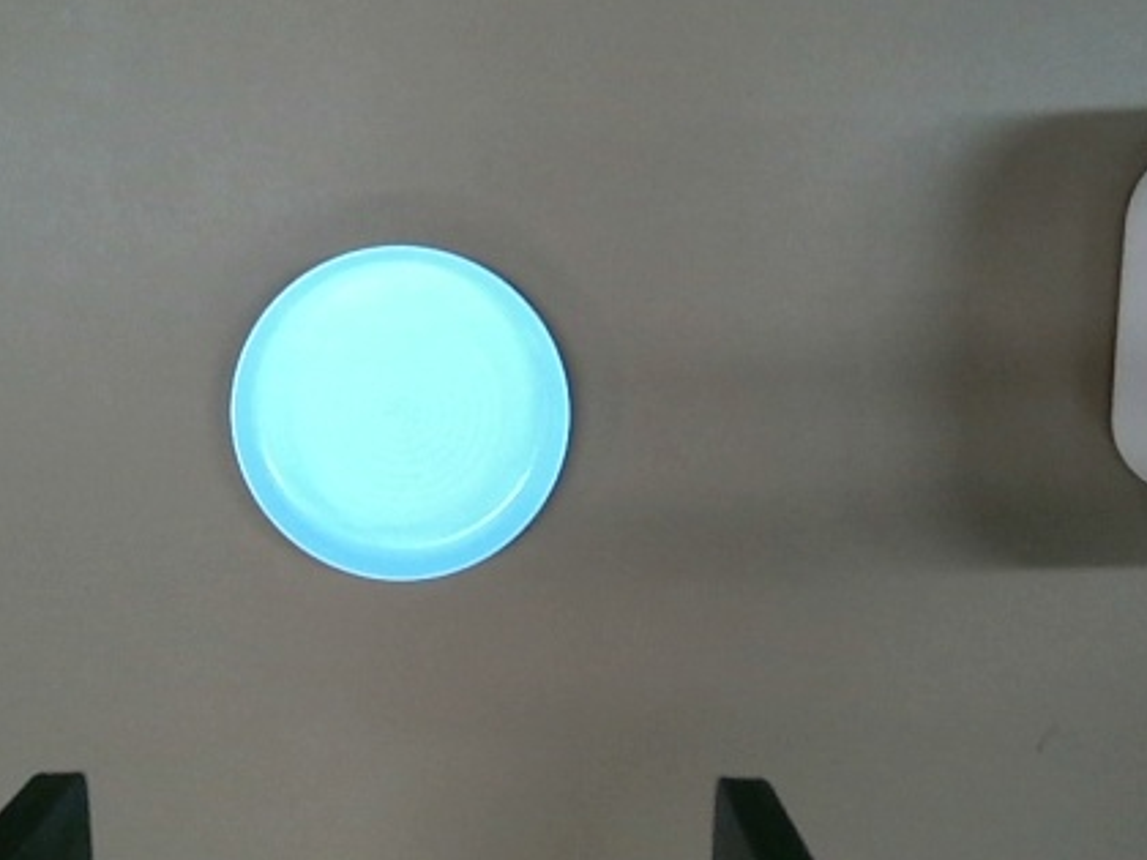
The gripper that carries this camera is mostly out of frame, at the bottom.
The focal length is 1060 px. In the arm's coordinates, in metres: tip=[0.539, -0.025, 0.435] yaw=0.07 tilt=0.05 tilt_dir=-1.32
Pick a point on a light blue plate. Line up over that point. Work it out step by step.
Light blue plate: at (400, 383)
Spot straight below the gripper: (443, 444)
Gap right in the image ≈ -0.023 m
Gap up in the image ≈ 0.035 m
Image right, in the arm's axes = (cos(yaw), sin(yaw)) = (cos(0.07), sin(0.07)) = (0.998, 0.070)
Image up, in the arm's axes = (-sin(yaw), cos(yaw)) = (-0.070, 0.998)
Move = gap right · image right + gap up · image up = -0.023 · (0.998, 0.070) + 0.035 · (-0.070, 0.998) = (-0.025, 0.033) m
New position = tip + move = (0.539, -0.025) + (-0.025, 0.033) = (0.514, 0.008) m
Distance to move = √((-0.025)² + 0.033²) = 0.041 m
Lined up to begin with (within 0.02 m)? 0.041 ≥ 0.02, so no
